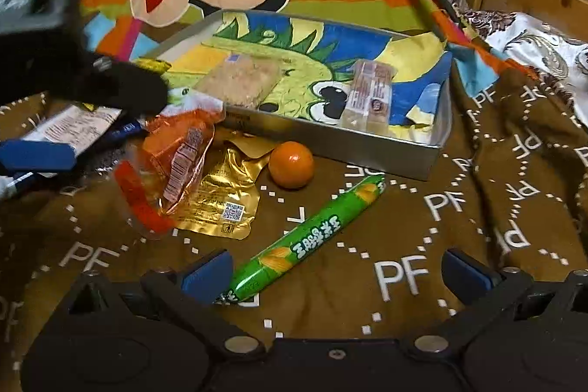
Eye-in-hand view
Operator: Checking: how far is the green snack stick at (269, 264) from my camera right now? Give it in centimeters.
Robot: About 17.3 cm
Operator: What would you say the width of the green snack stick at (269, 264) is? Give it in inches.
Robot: About 0.7 in
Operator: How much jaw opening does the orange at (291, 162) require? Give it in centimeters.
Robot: About 3.3 cm
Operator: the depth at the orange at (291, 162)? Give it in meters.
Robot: About 0.229 m
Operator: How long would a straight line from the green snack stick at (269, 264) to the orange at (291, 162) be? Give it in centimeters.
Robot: About 8.1 cm
